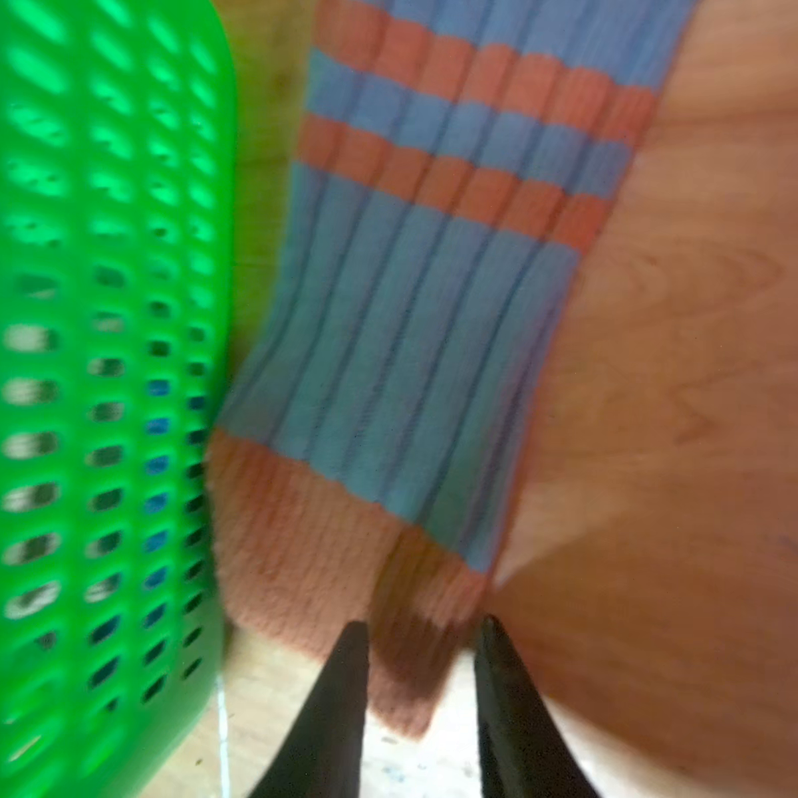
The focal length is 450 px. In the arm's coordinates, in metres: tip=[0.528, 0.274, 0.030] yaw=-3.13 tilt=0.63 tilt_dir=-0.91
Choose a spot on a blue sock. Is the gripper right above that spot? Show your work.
Blue sock: at (421, 310)
Where the gripper would land: (431, 640)
Error right in the picture ≈ -0.002 m
Error up in the picture ≈ 0.067 m
Picture right, in the arm's axes = (cos(yaw), sin(yaw)) = (cos(-3.13), sin(-3.13)) = (-1.000, -0.012)
Picture up, in the arm's axes = (-sin(yaw), cos(yaw)) = (0.012, -1.000)
Move = error right × picture right + error up × picture up = -0.002 × (-1.000, -0.012) + 0.067 × (0.012, -1.000) = (0.003, -0.067) m
Goal = tip + move = (0.528, 0.274) + (0.003, -0.067) = (0.531, 0.207) m
Distance to move = √(0.003² + (-0.067)²) = 0.067 m
Lined up (within 0.02 m)? 0.067 ≥ 0.02, so no
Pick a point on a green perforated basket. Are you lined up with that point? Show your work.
Green perforated basket: at (6, 345)
Where the gripper would land: (431, 640)
Error right in the picture ≈ -0.048 m
Error up in the picture ≈ 0.056 m
Picture right, in the arm's axes = (cos(yaw), sin(yaw)) = (cos(-3.13), sin(-3.13)) = (-1.000, -0.012)
Picture up, in the arm's axes = (-sin(yaw), cos(yaw)) = (0.012, -1.000)
Move = error right × picture right + error up × picture up = -0.048 × (-1.000, -0.012) + 0.056 × (0.012, -1.000) = (0.049, -0.055) m
Goal = tip + move = (0.528, 0.274) + (0.049, -0.055) = (0.577, 0.219) m
Distance to move = √(0.049² + (-0.055)²) = 0.074 m
Lined up (within 0.02 m)? 0.074 ≥ 0.02, so no
